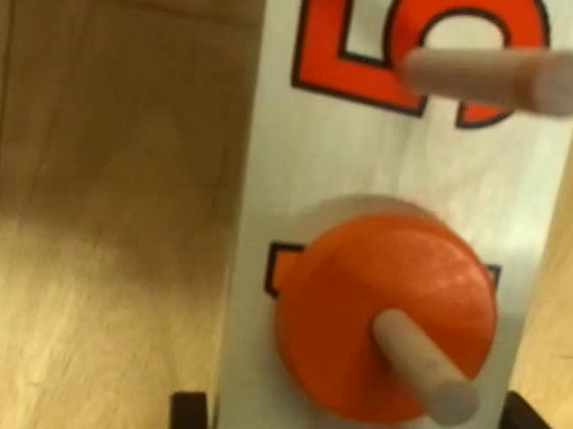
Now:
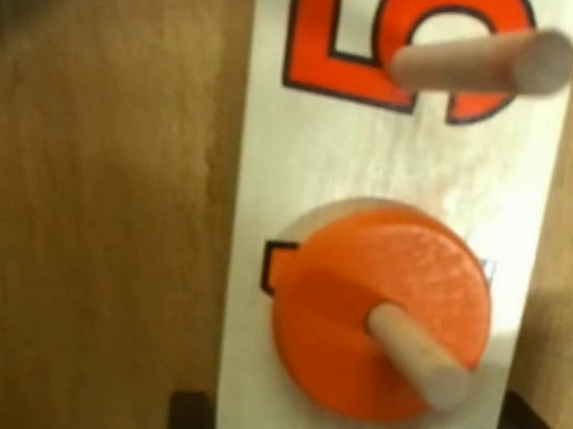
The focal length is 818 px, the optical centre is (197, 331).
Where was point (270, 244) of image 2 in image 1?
moved
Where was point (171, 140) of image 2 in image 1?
out of view
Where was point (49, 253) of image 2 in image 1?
out of view
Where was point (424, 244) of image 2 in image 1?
moved
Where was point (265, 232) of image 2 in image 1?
moved
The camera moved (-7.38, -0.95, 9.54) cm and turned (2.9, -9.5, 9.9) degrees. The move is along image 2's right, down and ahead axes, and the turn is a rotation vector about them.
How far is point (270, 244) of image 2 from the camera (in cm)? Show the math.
Same point in image 1: it moved, so can't triangulate
Depth by eye ~ 14.9 cm
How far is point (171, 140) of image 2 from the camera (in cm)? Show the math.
Same point in image 1: out of view, so can't triangulate
Depth by eye ~ 15.3 cm
